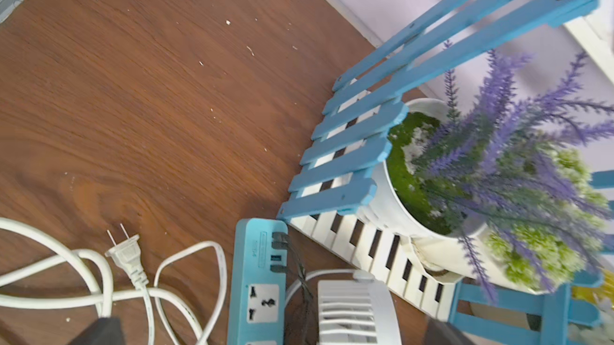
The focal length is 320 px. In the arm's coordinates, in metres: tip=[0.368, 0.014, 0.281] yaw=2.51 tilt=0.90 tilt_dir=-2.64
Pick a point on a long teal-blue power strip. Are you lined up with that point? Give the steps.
Long teal-blue power strip: at (258, 309)
Going straight down, the gripper lands at: (148, 267)
Offset right in the image ≈ 0.103 m
Offset up in the image ≈ -0.037 m
Image right, in the arm's axes = (cos(yaw), sin(yaw)) = (cos(2.51), sin(2.51)) = (-0.807, 0.590)
Image up, in the arm's axes = (-sin(yaw), cos(yaw)) = (-0.590, -0.807)
Move = offset right × image right + offset up × image up = 0.103 × (-0.807, 0.590) + (-0.037) × (-0.590, -0.807) = (-0.061, 0.091) m
New position = tip + move = (0.368, 0.014) + (-0.061, 0.091) = (0.307, 0.105) m
Distance to move = √((-0.061)² + 0.091²) = 0.110 m
Lined up (within 0.02 m)? 0.110 ≥ 0.02, so no
